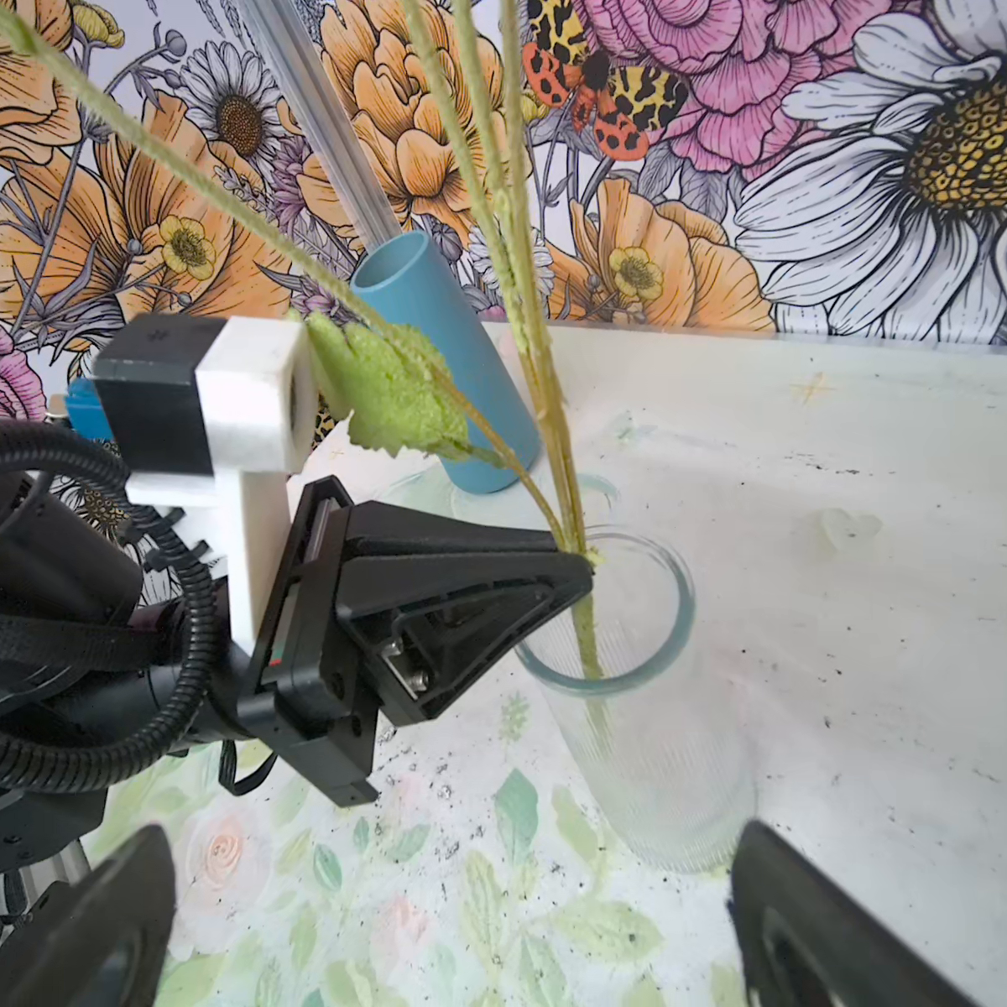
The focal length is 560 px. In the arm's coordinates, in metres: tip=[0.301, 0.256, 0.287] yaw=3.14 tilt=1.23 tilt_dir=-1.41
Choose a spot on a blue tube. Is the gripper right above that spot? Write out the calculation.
Blue tube: at (408, 284)
Going straight down, the gripper lands at: (691, 996)
Gap right in the image: about -0.073 m
Gap up in the image: about 0.373 m
Image right, in the arm's axes = (cos(yaw), sin(yaw)) = (cos(3.14), sin(3.14)) = (-1.000, 0.002)
Image up, in the arm's axes = (-sin(yaw), cos(yaw)) = (-0.002, -1.000)
Move = gap right * image right + gap up * image up = -0.073 * (-1.000, 0.002) + 0.373 * (-0.002, -1.000) = (0.072, -0.373) m
New position = tip + move = (0.301, 0.256) + (0.072, -0.373) = (0.373, -0.117) m
Length of the move = sqrt(0.072^2 + (-0.373)^2) = 0.380 m
Lined up (within 0.02 m)? 0.380 >= 0.02, so no
